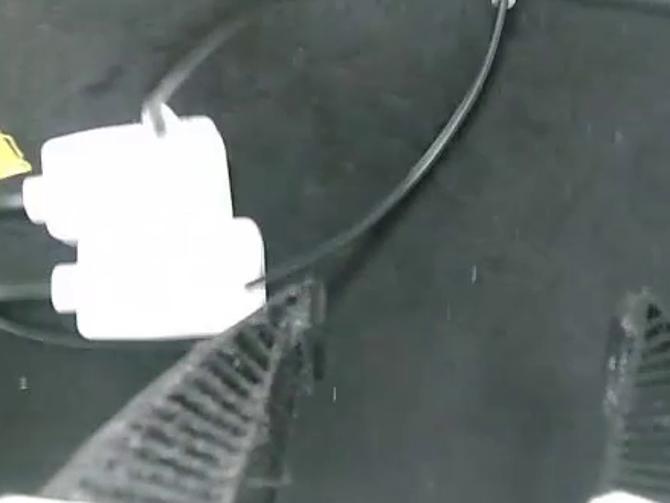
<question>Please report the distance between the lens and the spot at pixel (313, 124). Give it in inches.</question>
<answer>8.5 in</answer>
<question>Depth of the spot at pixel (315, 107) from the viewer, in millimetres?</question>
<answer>216 mm</answer>
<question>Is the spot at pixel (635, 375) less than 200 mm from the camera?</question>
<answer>yes</answer>
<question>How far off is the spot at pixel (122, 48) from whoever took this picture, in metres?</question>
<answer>0.219 m</answer>
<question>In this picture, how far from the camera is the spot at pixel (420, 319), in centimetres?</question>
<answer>20.7 cm</answer>
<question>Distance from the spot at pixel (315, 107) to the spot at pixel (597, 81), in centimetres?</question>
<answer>9.2 cm</answer>
